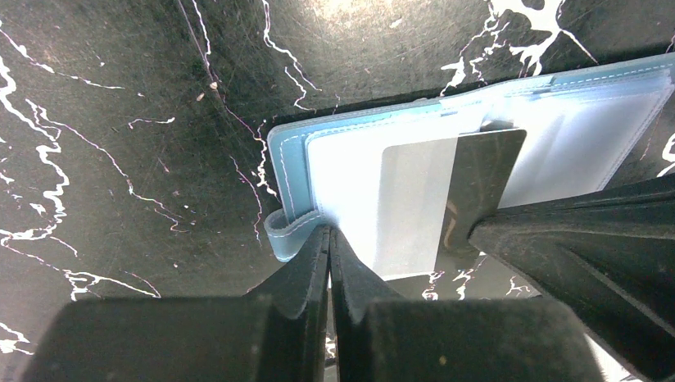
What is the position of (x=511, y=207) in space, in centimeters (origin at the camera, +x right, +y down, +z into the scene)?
(7.7, 0.7, 15.6)

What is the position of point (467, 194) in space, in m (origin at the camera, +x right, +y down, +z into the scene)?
(0.054, 0.002, 0.147)

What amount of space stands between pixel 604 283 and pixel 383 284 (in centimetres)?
9.2

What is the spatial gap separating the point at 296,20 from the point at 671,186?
0.431 ft

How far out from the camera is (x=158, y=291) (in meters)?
0.162

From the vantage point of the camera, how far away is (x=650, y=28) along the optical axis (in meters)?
0.123

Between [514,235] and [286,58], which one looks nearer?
[286,58]

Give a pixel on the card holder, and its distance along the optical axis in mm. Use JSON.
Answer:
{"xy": [292, 170], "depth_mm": 124}

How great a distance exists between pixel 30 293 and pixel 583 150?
9.25 inches

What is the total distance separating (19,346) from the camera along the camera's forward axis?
16.7 centimetres

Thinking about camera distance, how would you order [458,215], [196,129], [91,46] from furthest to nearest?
[458,215] > [196,129] > [91,46]

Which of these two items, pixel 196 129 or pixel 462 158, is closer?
pixel 196 129

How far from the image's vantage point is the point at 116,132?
0.103m

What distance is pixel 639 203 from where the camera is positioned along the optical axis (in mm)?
120

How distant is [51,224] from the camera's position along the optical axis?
12.1 cm

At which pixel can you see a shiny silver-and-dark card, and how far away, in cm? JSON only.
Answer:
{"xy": [451, 190], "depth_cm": 14.4}

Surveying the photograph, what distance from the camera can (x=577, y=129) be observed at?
13.7cm

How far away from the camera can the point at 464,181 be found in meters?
0.142

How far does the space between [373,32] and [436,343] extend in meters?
0.091
